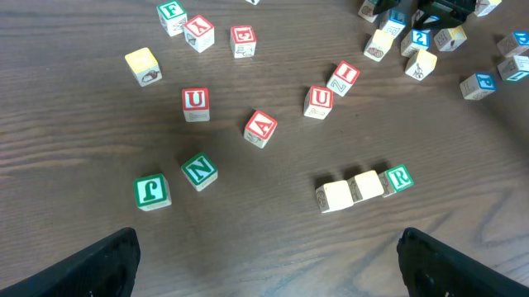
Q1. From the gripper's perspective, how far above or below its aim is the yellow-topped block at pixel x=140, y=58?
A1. Approximately 0.028 m up.

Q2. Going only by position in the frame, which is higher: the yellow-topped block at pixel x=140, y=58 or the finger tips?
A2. The yellow-topped block at pixel x=140, y=58 is higher in the frame.

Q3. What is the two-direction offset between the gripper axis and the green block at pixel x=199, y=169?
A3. The gripper should go 0.071 m left and 0.075 m down.

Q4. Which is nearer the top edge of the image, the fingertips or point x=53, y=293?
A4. The fingertips are nearer the top of the image than point x=53, y=293.

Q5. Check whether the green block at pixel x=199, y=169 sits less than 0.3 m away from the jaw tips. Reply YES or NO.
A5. YES

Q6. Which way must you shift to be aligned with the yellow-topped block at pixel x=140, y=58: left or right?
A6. For the yellow-topped block at pixel x=140, y=58, it's left.

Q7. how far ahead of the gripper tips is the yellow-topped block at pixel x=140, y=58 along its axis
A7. Approx. 0.268 m.

